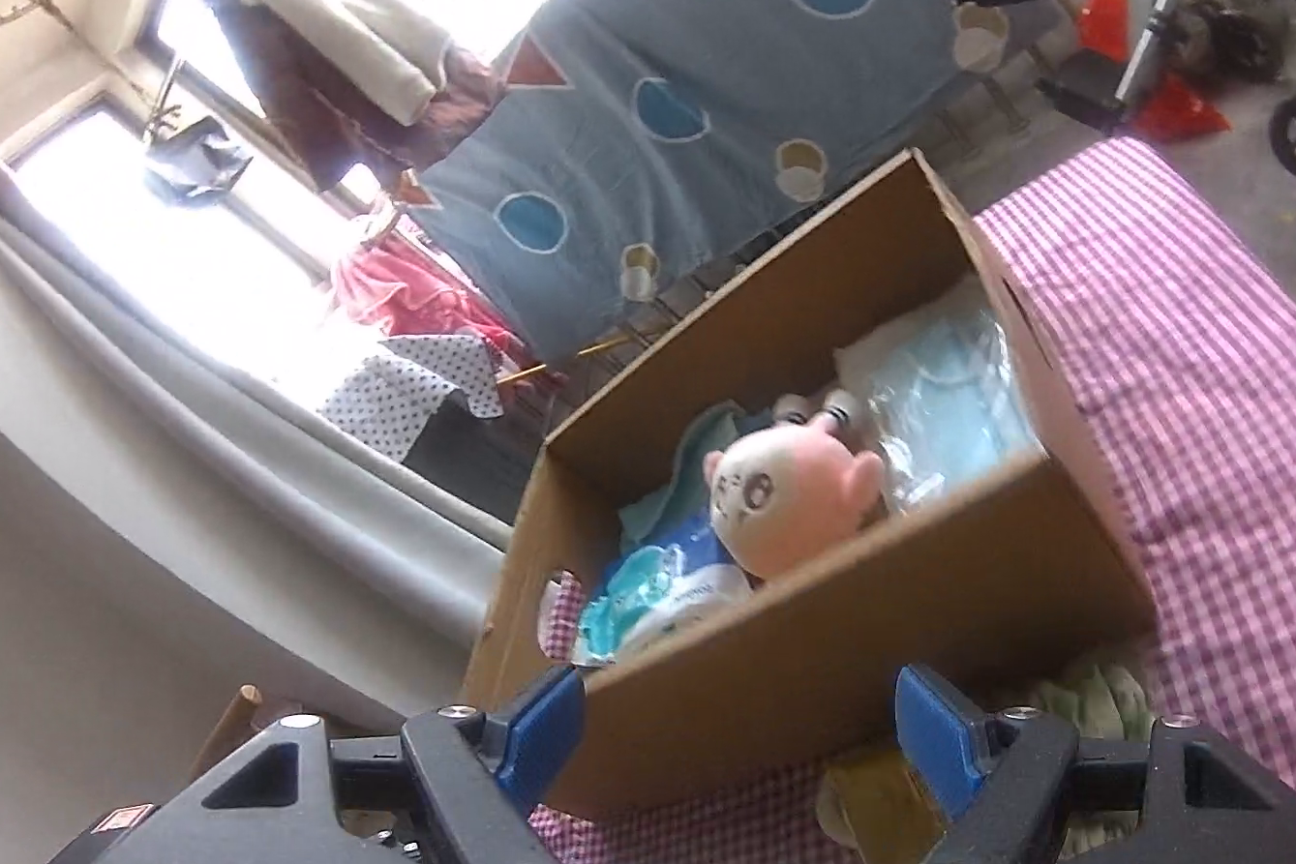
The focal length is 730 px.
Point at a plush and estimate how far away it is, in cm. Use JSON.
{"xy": [793, 493], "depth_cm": 36.2}
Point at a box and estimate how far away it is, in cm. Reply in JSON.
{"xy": [1018, 572], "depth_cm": 22.5}
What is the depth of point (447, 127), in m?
1.24
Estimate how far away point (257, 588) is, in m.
1.07
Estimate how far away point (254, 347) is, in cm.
179.2
